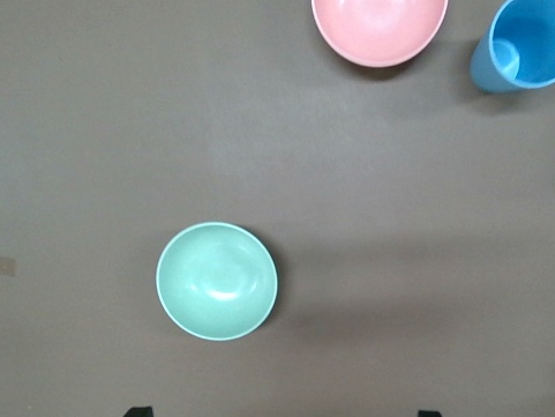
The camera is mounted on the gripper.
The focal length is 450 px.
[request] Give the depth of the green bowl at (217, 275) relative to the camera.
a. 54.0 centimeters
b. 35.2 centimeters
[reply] a.
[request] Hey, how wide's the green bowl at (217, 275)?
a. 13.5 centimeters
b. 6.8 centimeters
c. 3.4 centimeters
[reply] a.
